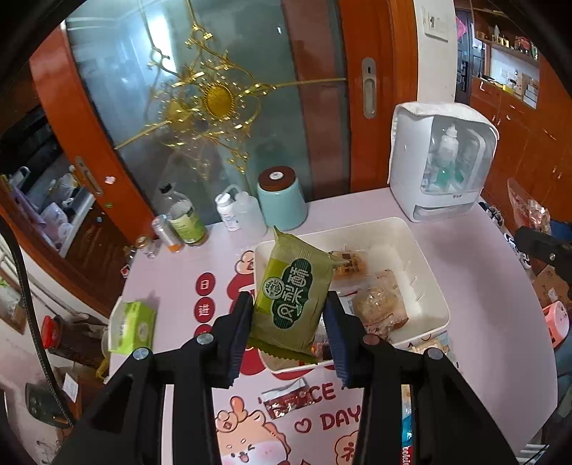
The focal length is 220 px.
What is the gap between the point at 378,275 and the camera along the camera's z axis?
41.9 cm

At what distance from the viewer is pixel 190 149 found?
1.583ft

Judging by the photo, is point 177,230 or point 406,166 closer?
point 406,166

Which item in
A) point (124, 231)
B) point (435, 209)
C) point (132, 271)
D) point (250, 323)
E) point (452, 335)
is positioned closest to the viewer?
point (250, 323)

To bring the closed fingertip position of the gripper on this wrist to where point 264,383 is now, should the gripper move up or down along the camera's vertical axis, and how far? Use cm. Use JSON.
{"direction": "down", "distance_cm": 21.9}

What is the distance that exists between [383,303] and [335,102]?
454 millimetres

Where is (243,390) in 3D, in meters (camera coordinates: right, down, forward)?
(-0.073, 0.270, 0.330)

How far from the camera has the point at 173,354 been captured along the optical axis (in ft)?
0.234

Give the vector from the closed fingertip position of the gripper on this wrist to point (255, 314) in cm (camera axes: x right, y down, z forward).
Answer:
(-1.5, 0.3, -2.1)

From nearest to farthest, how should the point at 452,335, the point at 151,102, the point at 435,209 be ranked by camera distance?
the point at 452,335 < the point at 151,102 < the point at 435,209

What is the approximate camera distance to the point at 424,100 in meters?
0.394

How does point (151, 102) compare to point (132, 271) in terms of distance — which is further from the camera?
point (132, 271)

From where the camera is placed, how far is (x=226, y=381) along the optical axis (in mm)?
64

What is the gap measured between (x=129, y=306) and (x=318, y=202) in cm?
56.2

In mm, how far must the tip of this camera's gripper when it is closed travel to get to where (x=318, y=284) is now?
28

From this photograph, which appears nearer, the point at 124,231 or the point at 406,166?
the point at 406,166

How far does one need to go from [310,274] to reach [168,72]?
0.508m

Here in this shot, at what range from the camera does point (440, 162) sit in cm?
37.8

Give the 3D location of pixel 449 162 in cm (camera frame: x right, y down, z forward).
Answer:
(38.3, -18.4, 37.8)

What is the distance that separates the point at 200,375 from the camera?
5.7 cm

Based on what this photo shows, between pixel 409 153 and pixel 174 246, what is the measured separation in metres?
0.633

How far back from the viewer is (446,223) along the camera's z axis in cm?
47.9

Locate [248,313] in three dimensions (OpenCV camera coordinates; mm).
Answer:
(-18, 35, 103)

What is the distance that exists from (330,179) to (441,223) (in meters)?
0.347

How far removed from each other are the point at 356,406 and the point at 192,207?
22.06 inches

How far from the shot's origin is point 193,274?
51.8 centimetres

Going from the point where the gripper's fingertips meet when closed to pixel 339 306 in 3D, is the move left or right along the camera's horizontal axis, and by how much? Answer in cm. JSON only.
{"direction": "right", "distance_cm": 2.7}
